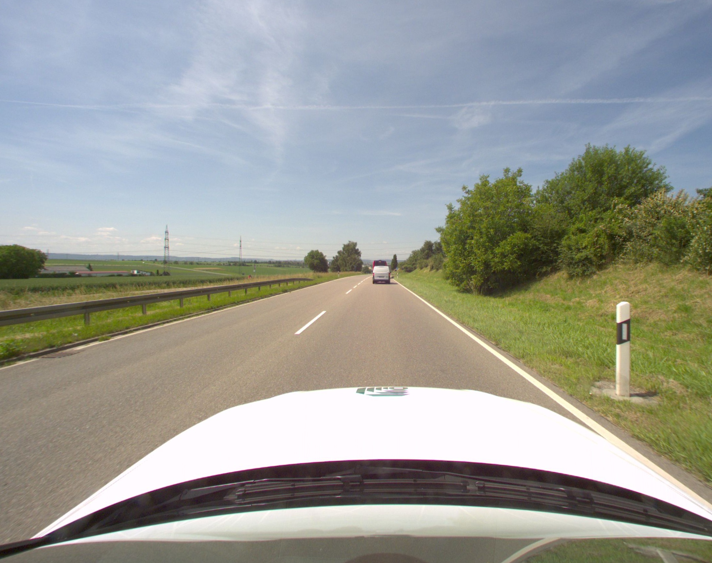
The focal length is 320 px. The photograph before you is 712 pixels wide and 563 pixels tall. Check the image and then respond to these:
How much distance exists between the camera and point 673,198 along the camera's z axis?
10780mm

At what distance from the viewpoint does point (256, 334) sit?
25.6 feet

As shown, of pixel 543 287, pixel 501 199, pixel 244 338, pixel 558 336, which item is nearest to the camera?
pixel 558 336

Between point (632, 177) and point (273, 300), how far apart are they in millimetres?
20318

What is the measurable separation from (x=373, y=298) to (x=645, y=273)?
10819 millimetres

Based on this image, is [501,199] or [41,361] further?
[501,199]

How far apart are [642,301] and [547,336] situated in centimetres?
571

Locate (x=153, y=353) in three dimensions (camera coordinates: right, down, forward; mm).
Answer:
(-3767, 1311, 6304)

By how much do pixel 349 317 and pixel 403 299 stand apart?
227 inches

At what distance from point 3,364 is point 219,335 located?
10.9 feet

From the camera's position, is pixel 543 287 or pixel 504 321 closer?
pixel 504 321

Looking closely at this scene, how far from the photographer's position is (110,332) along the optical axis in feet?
26.7

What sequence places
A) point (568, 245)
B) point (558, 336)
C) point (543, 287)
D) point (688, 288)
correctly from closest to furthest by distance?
point (558, 336) → point (688, 288) → point (568, 245) → point (543, 287)

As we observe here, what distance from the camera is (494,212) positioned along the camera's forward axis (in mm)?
19394

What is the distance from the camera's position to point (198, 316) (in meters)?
11.1

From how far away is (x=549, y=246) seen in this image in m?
15.7

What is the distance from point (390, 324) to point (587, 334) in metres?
4.56

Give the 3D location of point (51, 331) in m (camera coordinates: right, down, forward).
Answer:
(-6.61, 1.06, 7.49)

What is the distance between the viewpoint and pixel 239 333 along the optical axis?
25.9 feet

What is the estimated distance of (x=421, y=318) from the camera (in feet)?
31.3

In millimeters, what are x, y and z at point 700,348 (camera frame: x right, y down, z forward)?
(6495, 1242, 5577)

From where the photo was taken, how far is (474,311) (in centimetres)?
946

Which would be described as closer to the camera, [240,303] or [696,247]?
[696,247]
